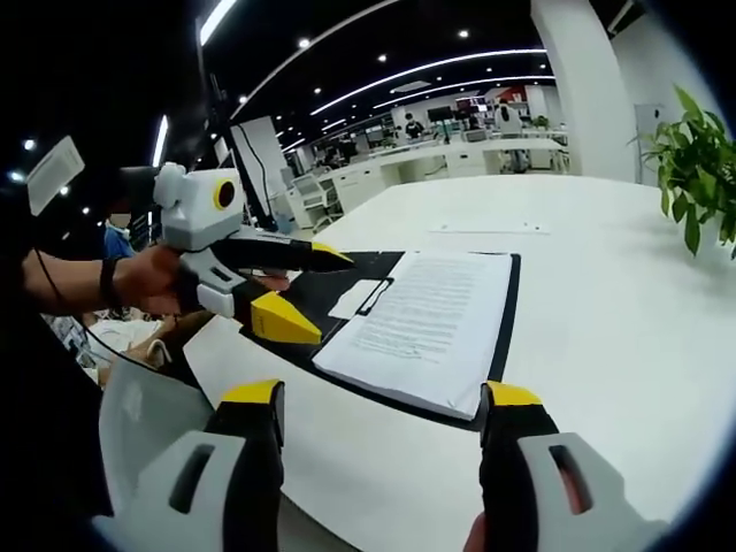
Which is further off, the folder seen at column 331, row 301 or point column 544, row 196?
point column 544, row 196
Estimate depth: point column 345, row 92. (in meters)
4.162
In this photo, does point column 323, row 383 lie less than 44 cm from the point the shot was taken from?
yes
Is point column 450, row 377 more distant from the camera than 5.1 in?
yes
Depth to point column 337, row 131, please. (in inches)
196.1
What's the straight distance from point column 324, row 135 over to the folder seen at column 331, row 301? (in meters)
5.826
